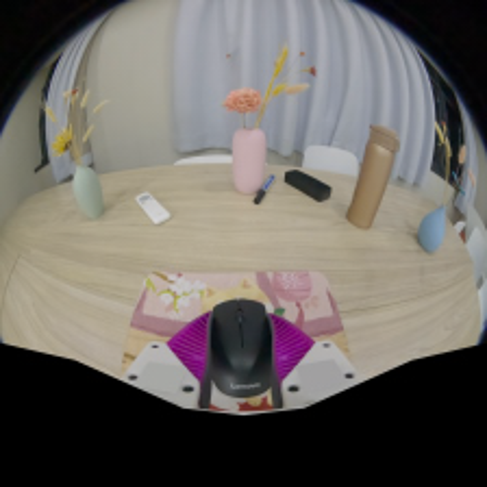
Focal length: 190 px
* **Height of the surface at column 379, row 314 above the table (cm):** 0.0
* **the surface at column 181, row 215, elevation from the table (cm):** 0.0
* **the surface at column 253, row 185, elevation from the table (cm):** 2.7
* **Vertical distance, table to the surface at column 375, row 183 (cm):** 10.6
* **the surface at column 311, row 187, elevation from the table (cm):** 2.6
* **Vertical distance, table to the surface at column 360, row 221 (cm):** 1.7
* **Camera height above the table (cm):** 20.7
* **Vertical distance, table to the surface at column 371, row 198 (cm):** 7.3
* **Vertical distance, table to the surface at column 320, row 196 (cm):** 1.6
